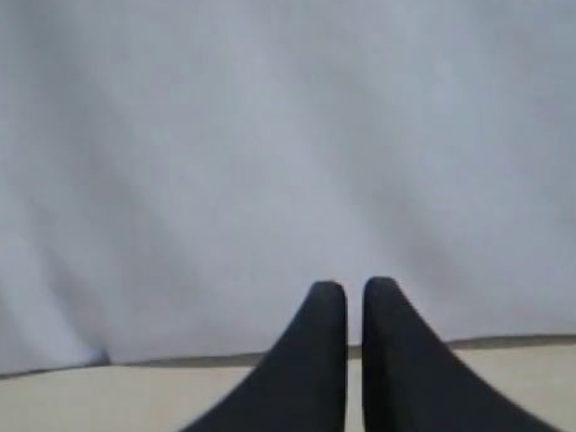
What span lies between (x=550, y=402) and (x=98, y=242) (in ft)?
1.688

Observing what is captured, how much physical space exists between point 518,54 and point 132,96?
0.397 metres

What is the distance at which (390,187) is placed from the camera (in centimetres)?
66.9

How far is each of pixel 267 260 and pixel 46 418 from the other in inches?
11.56

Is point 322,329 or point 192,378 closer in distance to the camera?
point 322,329

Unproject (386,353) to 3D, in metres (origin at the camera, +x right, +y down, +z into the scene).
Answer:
(0.014, 0.019, 0.087)

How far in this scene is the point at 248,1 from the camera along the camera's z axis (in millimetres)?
603

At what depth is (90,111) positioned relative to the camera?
666 millimetres

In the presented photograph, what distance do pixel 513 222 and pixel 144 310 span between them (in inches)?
17.14

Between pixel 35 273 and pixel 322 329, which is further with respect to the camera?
pixel 35 273

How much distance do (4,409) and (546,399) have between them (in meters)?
0.592

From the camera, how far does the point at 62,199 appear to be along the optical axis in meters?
0.709

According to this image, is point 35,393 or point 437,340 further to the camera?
point 35,393

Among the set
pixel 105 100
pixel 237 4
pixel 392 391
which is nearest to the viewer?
pixel 392 391

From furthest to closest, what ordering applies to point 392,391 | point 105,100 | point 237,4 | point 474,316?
point 474,316 → point 105,100 → point 237,4 → point 392,391

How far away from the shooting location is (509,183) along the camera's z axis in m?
0.658

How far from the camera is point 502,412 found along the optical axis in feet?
0.232

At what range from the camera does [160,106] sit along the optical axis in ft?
2.149

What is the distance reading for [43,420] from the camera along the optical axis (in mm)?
715

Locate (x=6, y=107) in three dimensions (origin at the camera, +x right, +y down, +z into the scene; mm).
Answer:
(-295, -115, 675)

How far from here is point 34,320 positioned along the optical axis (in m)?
0.769

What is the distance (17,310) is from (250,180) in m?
0.323

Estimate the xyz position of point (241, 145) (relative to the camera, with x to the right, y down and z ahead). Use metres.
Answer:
(-0.050, -0.075, 0.664)
